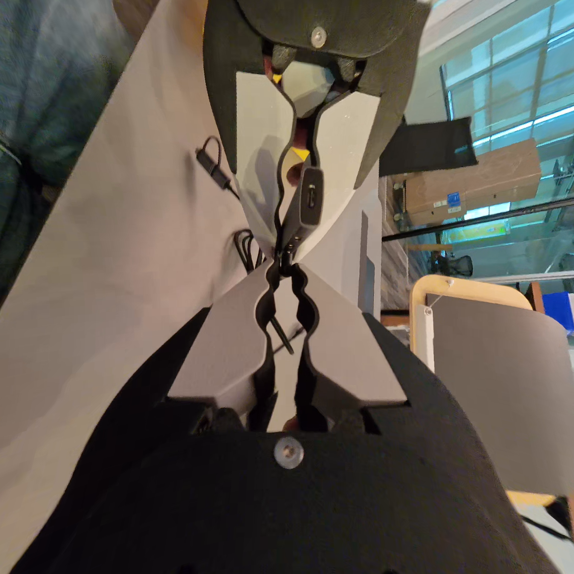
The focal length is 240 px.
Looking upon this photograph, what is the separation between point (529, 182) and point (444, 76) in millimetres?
2682

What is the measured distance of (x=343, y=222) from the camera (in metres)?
0.600

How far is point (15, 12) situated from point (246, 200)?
0.249 metres

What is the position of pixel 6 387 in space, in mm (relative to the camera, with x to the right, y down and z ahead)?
(-179, 64, 153)

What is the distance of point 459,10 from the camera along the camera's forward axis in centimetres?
350.5

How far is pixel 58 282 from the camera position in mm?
177

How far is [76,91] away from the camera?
0.756 feet

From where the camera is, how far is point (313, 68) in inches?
4.54

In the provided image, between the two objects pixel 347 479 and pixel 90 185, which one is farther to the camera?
pixel 90 185

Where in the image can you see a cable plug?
[287,257]

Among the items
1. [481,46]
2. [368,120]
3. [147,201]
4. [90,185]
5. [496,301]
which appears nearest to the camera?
[368,120]

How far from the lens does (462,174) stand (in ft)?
10.860

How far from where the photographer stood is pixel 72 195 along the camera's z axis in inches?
7.41

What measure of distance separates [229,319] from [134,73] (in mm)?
290

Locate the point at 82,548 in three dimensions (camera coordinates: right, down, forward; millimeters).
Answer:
(-32, 41, 38)

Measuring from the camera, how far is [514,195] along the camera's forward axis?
10.318 feet

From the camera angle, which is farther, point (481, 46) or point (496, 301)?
point (481, 46)

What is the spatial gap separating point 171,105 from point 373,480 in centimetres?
34.7
